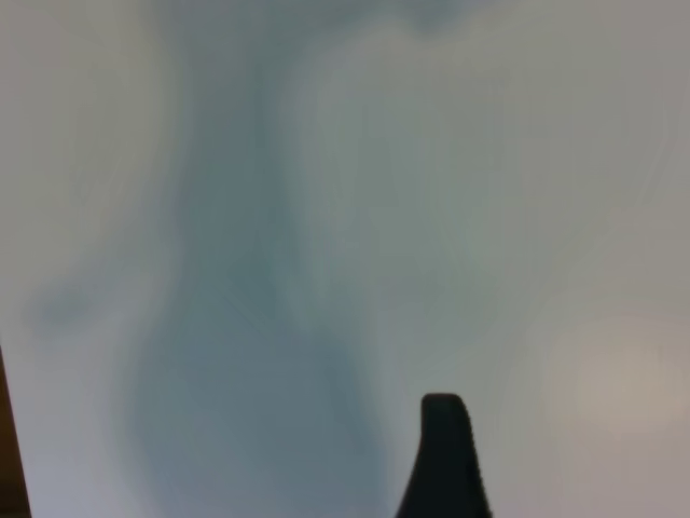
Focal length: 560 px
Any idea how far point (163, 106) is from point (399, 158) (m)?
Just about 0.116 m.

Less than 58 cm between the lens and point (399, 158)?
yes

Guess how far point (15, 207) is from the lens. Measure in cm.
Somewhere near 29.9 cm.

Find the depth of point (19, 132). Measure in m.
Roughly 0.283 m from the viewpoint.

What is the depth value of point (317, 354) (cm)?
Close to 31.2 cm.

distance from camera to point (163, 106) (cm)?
It's roughly 27.0 cm from the lens.

